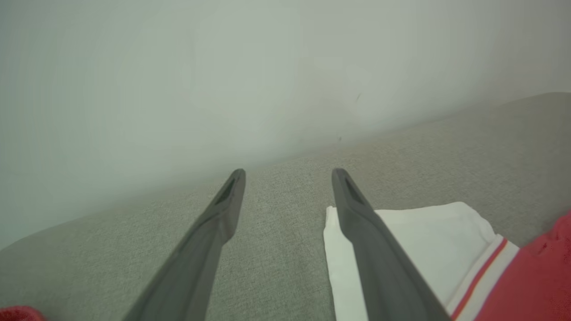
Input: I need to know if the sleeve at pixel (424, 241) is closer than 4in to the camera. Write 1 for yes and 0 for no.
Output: 0
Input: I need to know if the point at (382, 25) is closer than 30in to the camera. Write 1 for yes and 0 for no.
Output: 1
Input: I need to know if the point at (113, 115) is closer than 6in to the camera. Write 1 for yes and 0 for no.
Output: 0
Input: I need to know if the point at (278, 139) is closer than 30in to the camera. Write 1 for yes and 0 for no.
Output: 1
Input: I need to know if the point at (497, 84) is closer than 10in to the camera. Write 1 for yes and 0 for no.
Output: 0
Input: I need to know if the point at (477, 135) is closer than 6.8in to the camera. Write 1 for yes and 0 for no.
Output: 0
